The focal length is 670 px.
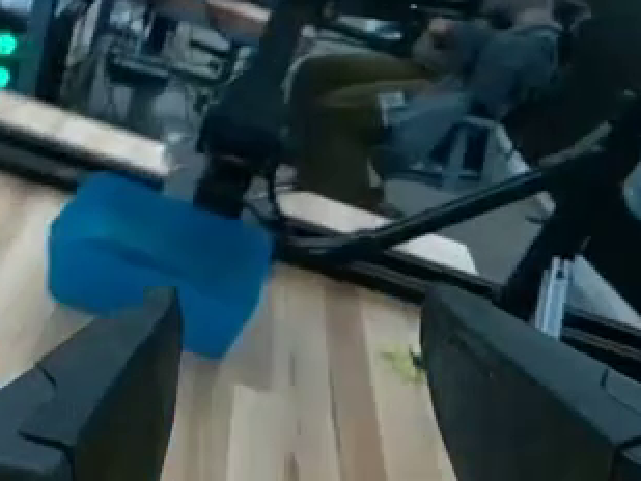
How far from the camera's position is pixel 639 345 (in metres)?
0.871

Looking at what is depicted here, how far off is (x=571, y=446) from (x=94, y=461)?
46mm

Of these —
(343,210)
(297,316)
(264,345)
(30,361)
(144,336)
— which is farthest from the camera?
(343,210)

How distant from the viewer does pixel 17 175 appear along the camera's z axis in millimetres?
680

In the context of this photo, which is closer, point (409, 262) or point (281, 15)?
point (281, 15)

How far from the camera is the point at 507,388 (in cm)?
8.1

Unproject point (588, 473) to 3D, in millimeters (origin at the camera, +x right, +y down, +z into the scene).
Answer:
(25, 22, 68)

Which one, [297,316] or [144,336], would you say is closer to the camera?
[144,336]

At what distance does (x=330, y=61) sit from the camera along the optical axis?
1.953 metres

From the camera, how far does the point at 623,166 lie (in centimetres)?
70.1

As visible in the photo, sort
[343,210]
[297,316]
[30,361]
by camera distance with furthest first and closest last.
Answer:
[343,210] > [297,316] > [30,361]

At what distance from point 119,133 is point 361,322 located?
1.277 feet

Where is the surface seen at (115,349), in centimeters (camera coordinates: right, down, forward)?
(-2.4, 1.3, 7.7)

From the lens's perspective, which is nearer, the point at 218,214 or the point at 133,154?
the point at 218,214

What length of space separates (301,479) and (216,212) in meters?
0.272

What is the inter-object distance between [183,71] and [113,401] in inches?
106.70

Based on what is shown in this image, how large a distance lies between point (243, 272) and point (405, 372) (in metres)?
0.187

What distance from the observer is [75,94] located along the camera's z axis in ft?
7.685

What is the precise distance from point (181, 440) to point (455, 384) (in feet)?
1.453

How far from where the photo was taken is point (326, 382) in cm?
62.0

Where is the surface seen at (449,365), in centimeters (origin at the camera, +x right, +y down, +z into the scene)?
(1.7, 1.7, 9.7)

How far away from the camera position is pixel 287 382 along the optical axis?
598 mm

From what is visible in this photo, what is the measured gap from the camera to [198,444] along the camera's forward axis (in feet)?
1.652
